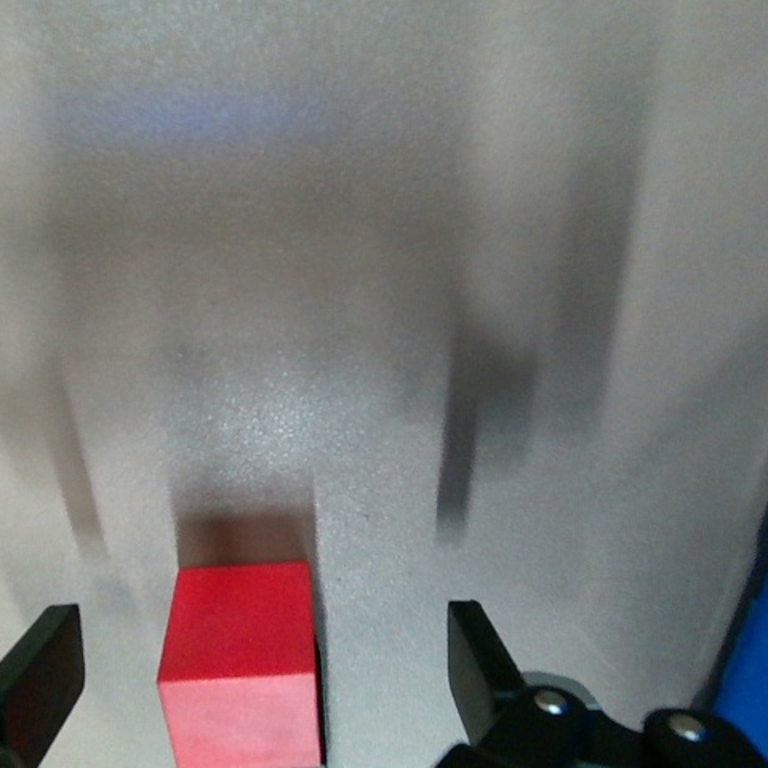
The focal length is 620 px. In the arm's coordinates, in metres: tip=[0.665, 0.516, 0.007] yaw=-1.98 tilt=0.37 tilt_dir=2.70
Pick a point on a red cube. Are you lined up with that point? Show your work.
Red cube: pixel (240, 656)
Spot straight below the gripper: (265, 612)
Error right in the image ≈ -0.003 m
Error up in the image ≈ 0.014 m (measured parallel to the ground, though from here the point appears below the landing spot)
Image right, in the arm's axes = (cos(yaw), sin(yaw)) = (cos(-1.98), sin(-1.98)) = (-0.398, -0.917)
Image up, in the arm's axes = (-sin(yaw), cos(yaw)) = (0.917, -0.398)
Move = error right × image right + error up × image up = -0.003 × (-0.398, -0.917) + 0.014 × (0.917, -0.398) = (0.014, -0.003) m
Target = tip + move = (0.665, 0.516) + (0.014, -0.003) = (0.679, 0.513) m
Length of the move = √(0.014² + (-0.003)²) = 0.014 m
Lined up (within 0.02 m)? 0.014 < 0.02, so yes
